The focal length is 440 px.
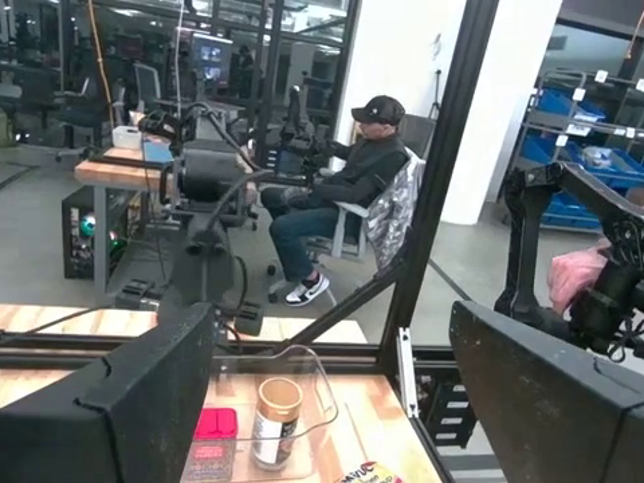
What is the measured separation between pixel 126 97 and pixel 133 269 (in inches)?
79.15

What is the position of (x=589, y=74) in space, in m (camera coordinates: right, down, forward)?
(2.666, -1.668, 4.451)

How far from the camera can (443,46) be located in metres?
3.806

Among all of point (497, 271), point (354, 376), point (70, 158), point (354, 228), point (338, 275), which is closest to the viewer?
point (354, 376)

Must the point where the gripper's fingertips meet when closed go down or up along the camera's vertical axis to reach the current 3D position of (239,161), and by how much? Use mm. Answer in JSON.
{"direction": "up", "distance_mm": 110}

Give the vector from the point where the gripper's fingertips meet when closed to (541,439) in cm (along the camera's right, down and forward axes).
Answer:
(3.3, 1.4, -3.4)

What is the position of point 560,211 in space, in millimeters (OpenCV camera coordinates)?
(2413, -306, 4517)

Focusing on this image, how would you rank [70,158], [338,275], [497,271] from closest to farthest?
1. [338,275]
2. [497,271]
3. [70,158]

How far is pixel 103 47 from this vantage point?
377.8 centimetres

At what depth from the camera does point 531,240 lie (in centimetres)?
72.6

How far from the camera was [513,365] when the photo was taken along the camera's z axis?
0.083m

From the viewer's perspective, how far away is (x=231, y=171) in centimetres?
47.3

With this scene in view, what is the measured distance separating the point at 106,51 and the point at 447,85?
4027mm

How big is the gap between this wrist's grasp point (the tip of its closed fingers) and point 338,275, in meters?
2.747

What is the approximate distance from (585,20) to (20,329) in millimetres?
5207

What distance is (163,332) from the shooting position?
82 millimetres

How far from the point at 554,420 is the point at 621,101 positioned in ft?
18.107

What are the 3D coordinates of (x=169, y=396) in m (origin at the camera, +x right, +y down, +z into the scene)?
(-0.027, 0.027, 0.075)

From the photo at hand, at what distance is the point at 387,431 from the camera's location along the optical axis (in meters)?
0.696

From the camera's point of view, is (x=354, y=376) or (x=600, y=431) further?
(x=354, y=376)

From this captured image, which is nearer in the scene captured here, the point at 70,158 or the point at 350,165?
the point at 350,165

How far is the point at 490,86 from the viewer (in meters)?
3.918

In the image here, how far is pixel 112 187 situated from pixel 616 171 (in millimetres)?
4600

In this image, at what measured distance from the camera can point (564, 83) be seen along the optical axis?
4.534 meters

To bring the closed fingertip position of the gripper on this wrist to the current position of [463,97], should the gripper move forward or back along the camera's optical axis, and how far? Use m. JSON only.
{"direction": "forward", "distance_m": 0.549}

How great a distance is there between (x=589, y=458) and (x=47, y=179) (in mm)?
4555

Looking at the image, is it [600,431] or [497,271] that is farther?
[497,271]
